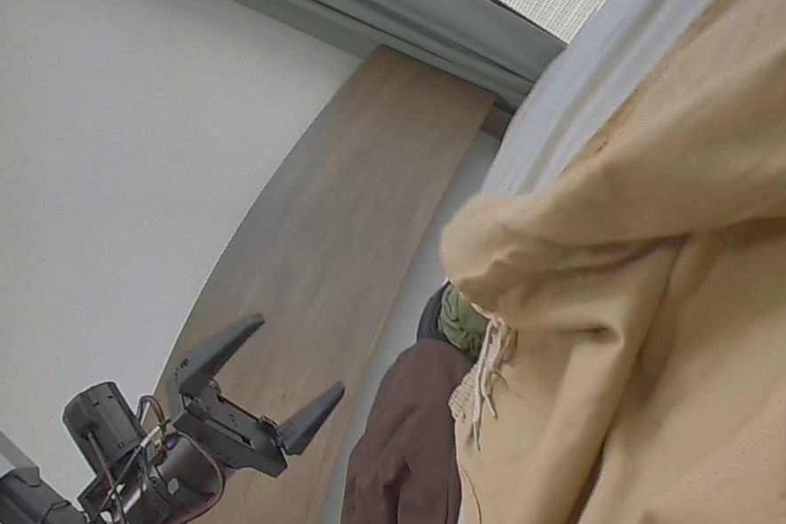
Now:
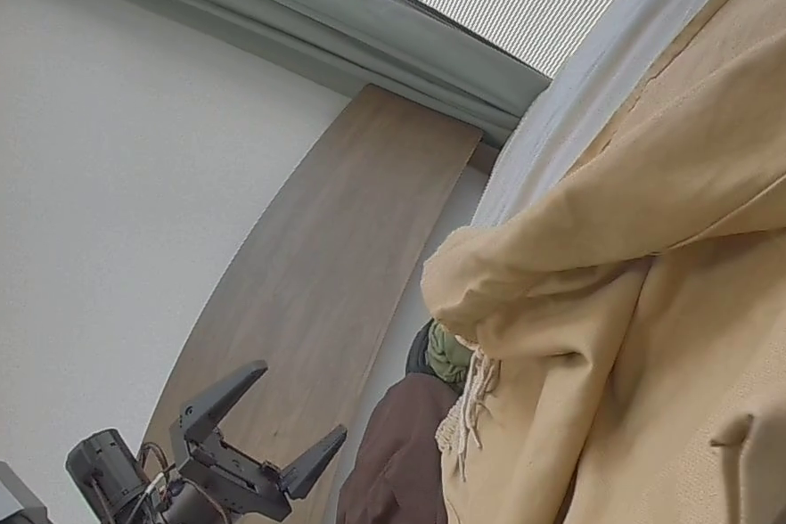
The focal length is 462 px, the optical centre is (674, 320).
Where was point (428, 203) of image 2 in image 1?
[439, 167]
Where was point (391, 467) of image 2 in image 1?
[403, 432]
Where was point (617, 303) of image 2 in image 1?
[648, 280]
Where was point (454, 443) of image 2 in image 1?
[469, 411]
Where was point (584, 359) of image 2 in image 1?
[614, 336]
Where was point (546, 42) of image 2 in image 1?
[561, 4]
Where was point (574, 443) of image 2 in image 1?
[602, 419]
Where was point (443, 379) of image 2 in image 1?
[456, 345]
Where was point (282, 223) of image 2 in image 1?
[291, 185]
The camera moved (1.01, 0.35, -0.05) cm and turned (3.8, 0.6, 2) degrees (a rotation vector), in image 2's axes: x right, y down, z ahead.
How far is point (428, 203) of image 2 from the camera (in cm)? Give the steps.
Same point in image 1: (439, 167)
Lens distortion: too large to triangulate
Depth by eye ~ 110.4 cm
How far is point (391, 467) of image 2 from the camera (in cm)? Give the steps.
Same point in image 1: (403, 432)
Lens distortion: too large to triangulate
Depth by eye ~ 39.3 cm
